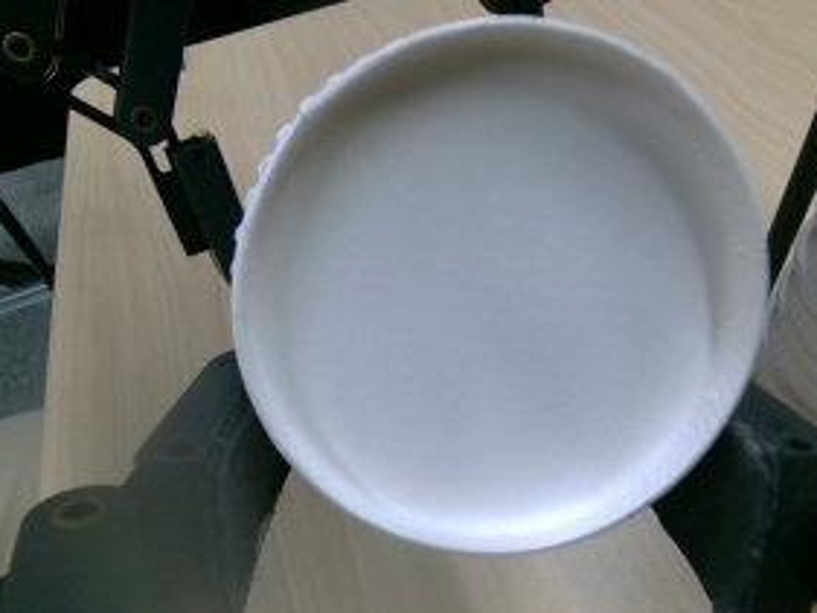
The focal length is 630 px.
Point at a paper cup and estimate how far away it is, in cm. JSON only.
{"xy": [498, 297], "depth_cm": 7.7}
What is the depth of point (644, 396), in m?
0.076
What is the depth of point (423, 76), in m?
0.070
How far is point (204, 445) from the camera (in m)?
0.072
